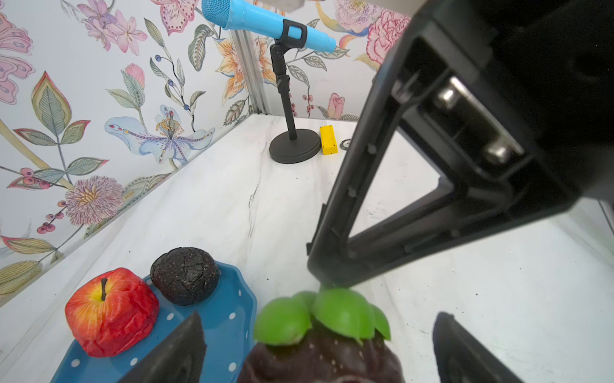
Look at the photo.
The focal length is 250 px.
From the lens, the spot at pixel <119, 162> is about 50 centimeters away.
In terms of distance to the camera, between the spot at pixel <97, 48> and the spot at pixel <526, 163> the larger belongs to the spot at pixel <97, 48>.
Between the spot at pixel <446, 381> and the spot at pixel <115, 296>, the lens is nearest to the spot at pixel <446, 381>.
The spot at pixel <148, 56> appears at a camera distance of 51 centimeters.
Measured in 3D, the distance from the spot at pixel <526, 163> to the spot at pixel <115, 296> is 32 centimeters.
